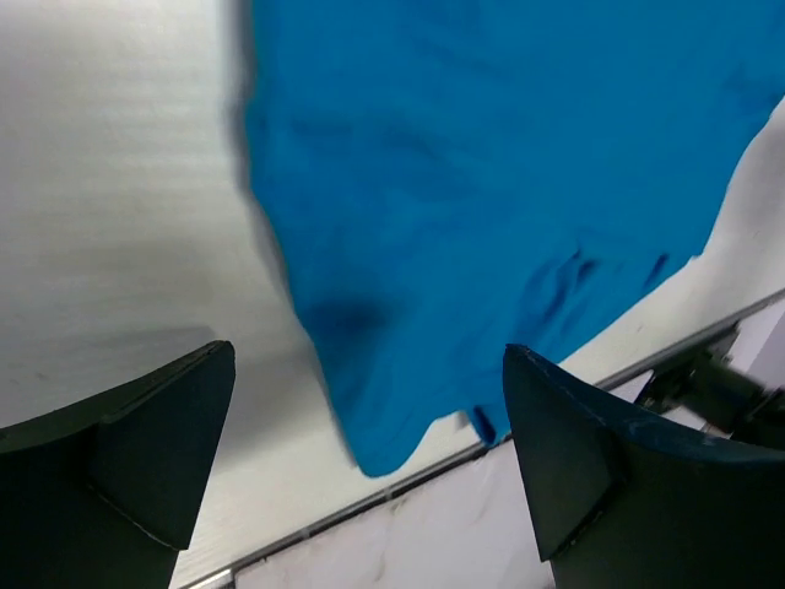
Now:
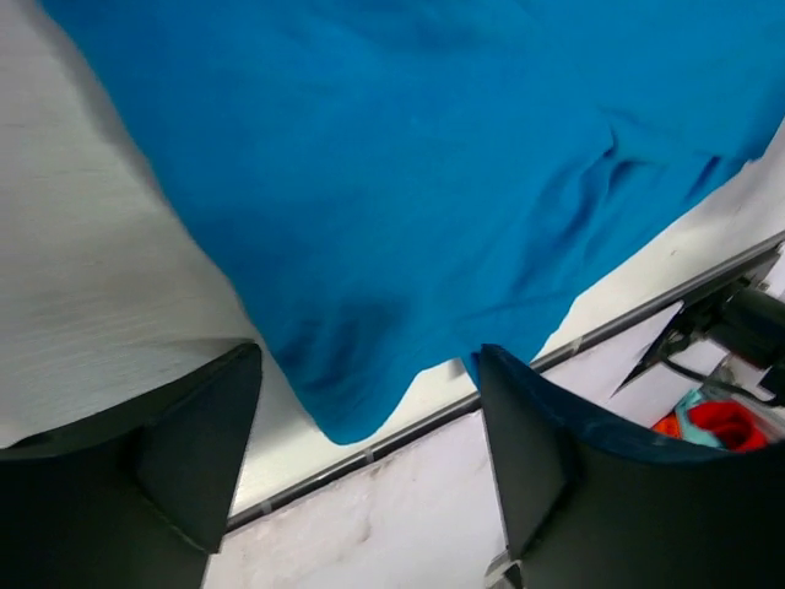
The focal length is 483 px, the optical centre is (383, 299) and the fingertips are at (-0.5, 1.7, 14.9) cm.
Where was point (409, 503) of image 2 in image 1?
[418, 545]
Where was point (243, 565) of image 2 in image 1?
[283, 585]
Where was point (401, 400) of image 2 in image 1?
[419, 443]
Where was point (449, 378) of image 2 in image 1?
[456, 428]
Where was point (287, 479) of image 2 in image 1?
[324, 509]
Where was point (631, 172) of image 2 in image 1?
[594, 268]
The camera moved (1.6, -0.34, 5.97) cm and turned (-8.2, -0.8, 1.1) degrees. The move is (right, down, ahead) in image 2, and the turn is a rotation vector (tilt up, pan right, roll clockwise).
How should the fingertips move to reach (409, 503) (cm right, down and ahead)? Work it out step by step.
Match in image 1: (418, 545)
Lens distortion: small
Without the rotation = (418, 545) rotated by (8.2, 0.8, -1.1) degrees = (426, 463)
Disparity in y = 463 - 503 = -40 px
Pixels from centre = 463 - 299 = 164 px
Depth = (focal length * move down - pixels from centre * move ahead) / disparity = (483 * (-0.34) - 164 * 5.97) / (-40) = (-164.22 - 979.08) / (-40) = -1143.3 / (-40) = 28.6 cm
Right of the camera = (x - centre x) * depth / focal length = (409 - 383) * 28.6 / 483 = 1.5 cm
Down from the camera = (y - centre y) * depth / focal length = (503 - 299) * 28.6 / 483 = 12.1 cm
Offset = (right, down, depth) - fingertips = (1.5, 12.1, 28.6) - (-0.5, 1.7, 14.9) = (2.0, 10.4, 13.7) cm
Would the fingertips close on that exact spot? no
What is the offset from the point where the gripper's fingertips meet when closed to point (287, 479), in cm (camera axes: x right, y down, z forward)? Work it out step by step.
Match in image 1: (324, 509)
Lens distortion: small
Without the rotation = (324, 509) rotated by (8.2, 0.8, -1.1) degrees = (337, 432)
Disparity in x = 337 - 287 = 50 px
Pixels from centre = 337 - 383 = -46 px
Depth = (focal length * move right - pixels from centre * move ahead) / disparity = (483 * 1.6 - (-46) * 5.97) / 50 = (772.8 - (-274.62)) / 50 = 1047.42 / 50 = 20.9 cm
Right of the camera = (x - centre x) * depth / focal length = (287 - 383) * 20.9 / 483 = -4.2 cm
Down from the camera = (y - centre y) * depth / focal length = (479 - 299) * 20.9 / 483 = 7.8 cm
Offset = (right, down, depth) - fingertips = (-4.2, 7.8, 20.9) - (-0.5, 1.7, 14.9) = (-3.7, 6.1, 6.0) cm
Would the fingertips close on that exact spot? no
